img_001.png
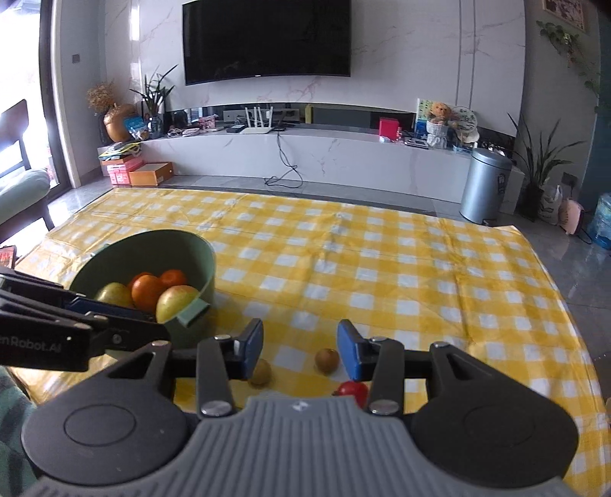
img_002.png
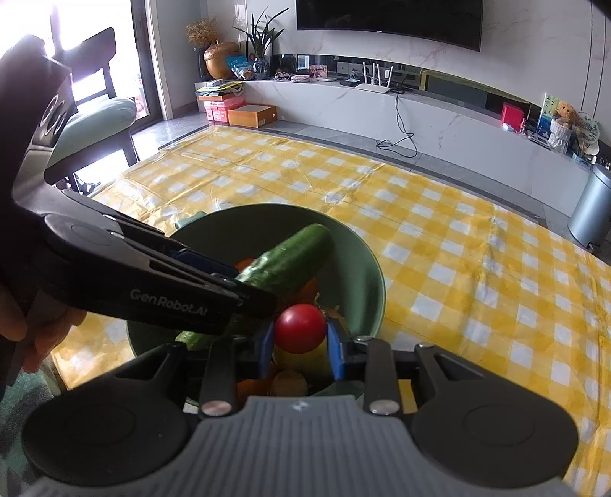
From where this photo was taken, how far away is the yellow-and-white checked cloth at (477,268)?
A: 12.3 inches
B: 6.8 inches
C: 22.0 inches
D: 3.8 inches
A: 12.3 inches

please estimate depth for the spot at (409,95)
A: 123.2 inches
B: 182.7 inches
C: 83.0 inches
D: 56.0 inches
D: 56.0 inches

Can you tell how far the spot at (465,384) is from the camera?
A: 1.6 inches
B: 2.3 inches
B: 2.3 inches

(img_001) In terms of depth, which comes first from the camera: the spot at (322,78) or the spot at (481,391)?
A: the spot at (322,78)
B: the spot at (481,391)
B: the spot at (481,391)

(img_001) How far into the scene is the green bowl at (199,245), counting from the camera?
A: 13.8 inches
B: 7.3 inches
A: 13.8 inches

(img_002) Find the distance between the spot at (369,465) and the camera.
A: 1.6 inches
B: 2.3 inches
A: 1.6 inches

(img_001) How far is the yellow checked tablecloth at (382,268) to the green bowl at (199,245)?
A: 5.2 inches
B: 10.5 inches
B: 10.5 inches

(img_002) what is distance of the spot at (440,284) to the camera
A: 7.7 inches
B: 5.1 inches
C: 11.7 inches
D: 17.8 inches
C: 11.7 inches

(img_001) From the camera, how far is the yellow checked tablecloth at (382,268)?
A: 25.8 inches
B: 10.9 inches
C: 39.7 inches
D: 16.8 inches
D: 16.8 inches

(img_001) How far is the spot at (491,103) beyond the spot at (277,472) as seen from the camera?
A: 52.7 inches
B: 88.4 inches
A: 52.7 inches

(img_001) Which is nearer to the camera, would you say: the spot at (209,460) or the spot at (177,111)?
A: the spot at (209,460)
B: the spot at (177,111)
A: the spot at (209,460)

